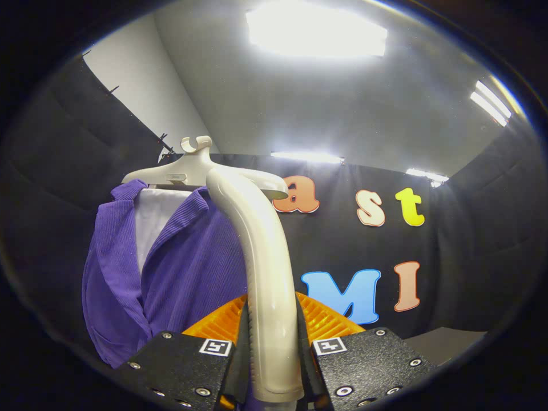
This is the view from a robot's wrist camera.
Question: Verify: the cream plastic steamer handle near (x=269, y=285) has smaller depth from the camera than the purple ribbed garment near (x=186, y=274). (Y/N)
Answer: Y

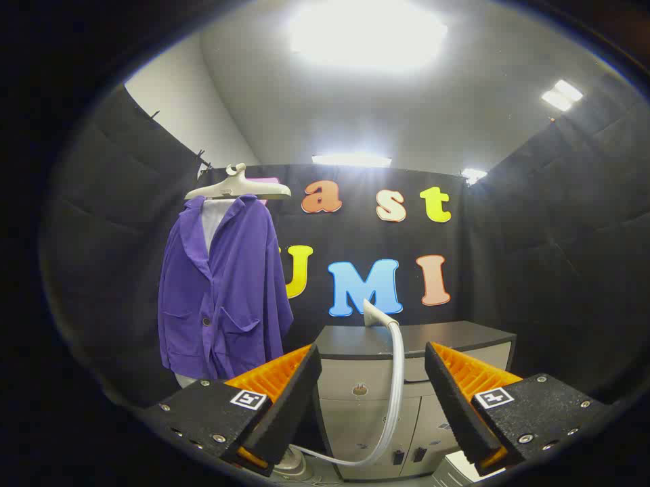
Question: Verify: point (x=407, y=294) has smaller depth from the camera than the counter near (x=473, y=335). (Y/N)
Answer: N

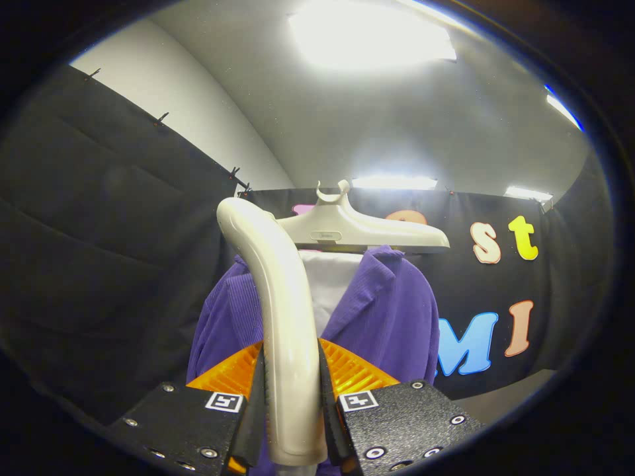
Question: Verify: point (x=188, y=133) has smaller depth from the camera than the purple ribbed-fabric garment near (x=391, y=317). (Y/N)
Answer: N

